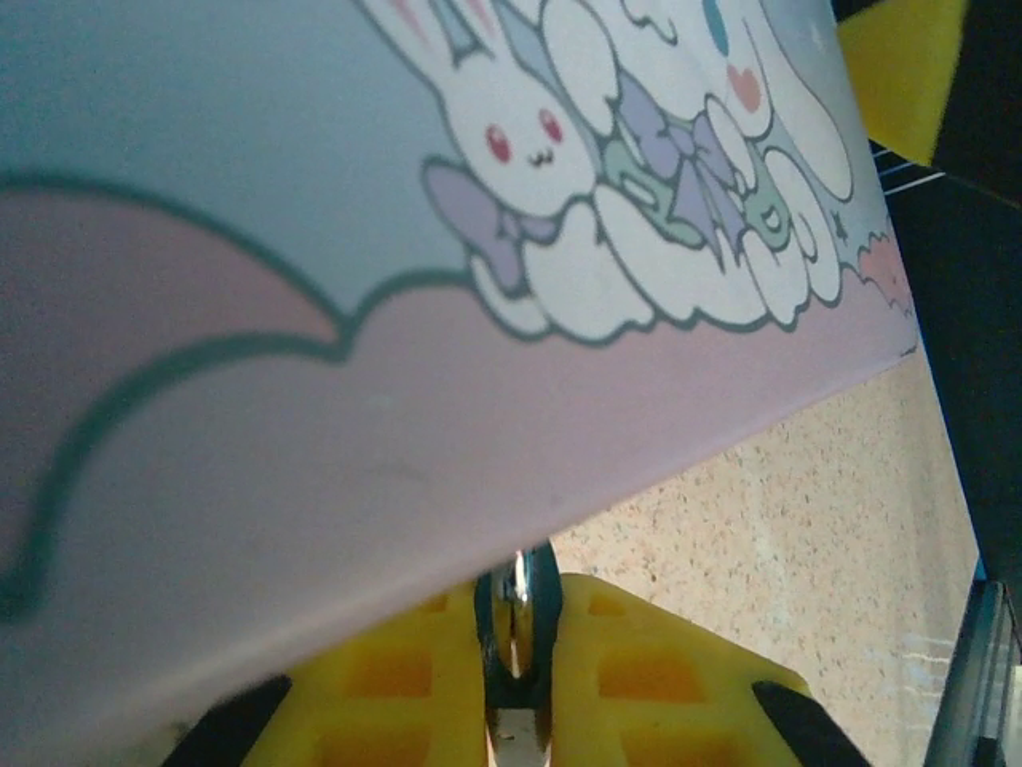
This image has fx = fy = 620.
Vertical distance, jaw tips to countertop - 3.2cm
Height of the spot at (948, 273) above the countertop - 2.2cm
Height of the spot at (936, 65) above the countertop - 9.0cm
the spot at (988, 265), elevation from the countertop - 5.1cm
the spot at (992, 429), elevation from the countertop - 2.4cm
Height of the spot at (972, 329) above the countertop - 2.8cm
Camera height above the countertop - 10.0cm
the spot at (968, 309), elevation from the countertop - 2.9cm
